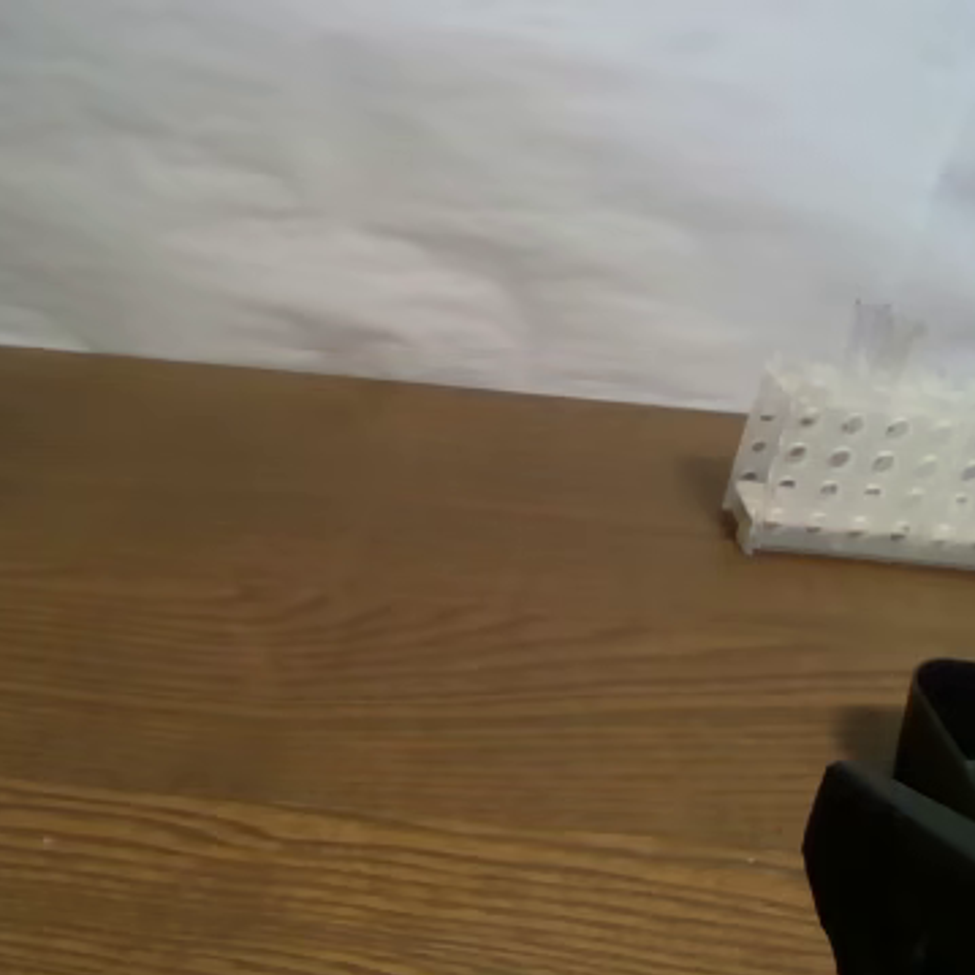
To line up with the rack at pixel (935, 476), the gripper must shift right.
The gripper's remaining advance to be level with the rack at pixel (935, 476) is 0.345 meters.
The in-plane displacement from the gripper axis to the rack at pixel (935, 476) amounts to 0.263 meters to the right and 0.117 meters down.
